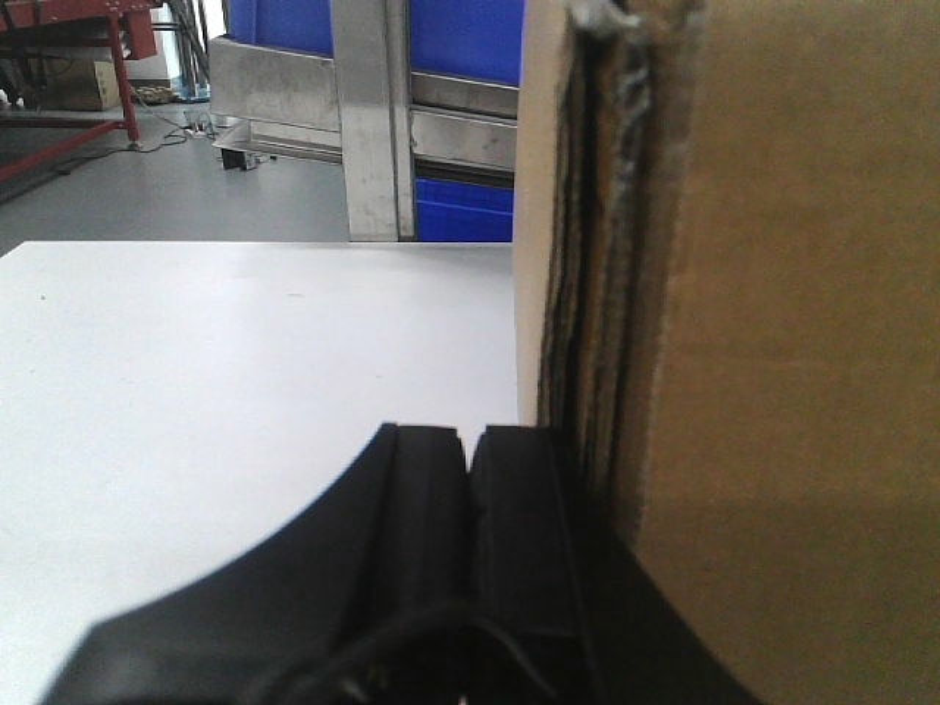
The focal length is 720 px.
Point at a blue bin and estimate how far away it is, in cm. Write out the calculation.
Pixel: (282, 25)
Opposite edges: (229, 27), (329, 27)
Span in pixels = 329 - 229 = 100 px
True span ≈ 9.4 cm
Distance from the camera = focal length · true span / span in pixels = 720 · 9.4 / 100 = 67.7 cm
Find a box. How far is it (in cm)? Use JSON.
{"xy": [742, 360], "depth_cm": 8.6}
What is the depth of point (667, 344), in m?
0.086
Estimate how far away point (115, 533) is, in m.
0.371
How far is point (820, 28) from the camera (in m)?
0.071
